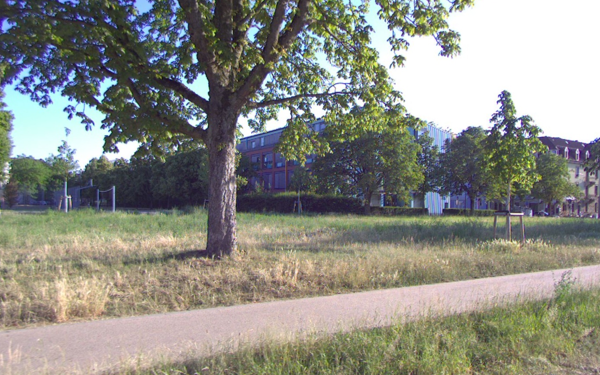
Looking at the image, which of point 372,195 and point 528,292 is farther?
point 372,195

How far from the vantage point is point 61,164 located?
91.4 feet

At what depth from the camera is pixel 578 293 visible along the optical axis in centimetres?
612

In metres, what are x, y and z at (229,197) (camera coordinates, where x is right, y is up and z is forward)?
(-1.32, -0.18, 7.92)

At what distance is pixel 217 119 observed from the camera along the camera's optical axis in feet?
25.5

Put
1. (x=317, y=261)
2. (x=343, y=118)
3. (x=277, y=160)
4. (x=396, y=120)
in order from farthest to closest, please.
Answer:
(x=277, y=160)
(x=343, y=118)
(x=396, y=120)
(x=317, y=261)

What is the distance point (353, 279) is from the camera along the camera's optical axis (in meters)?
7.10

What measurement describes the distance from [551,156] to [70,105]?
64.9 metres

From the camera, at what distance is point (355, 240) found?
35.2 ft

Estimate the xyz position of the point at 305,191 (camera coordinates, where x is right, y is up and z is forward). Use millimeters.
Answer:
(534, -466, 46121)

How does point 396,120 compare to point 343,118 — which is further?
point 343,118

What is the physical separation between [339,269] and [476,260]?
4051 mm

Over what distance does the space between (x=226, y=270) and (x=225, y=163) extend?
2073 millimetres

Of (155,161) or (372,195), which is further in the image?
(155,161)

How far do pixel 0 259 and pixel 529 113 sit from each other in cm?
1355

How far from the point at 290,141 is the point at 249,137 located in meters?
64.3

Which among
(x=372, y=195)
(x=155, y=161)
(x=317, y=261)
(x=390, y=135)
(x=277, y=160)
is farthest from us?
(x=277, y=160)

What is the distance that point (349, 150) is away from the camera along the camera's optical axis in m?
41.1

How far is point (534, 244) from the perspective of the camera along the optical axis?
1229 cm

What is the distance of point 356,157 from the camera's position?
1600 inches

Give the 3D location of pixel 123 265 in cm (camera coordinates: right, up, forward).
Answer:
(-261, -111, 613)

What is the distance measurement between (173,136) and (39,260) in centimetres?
343

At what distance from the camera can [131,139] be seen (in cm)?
810
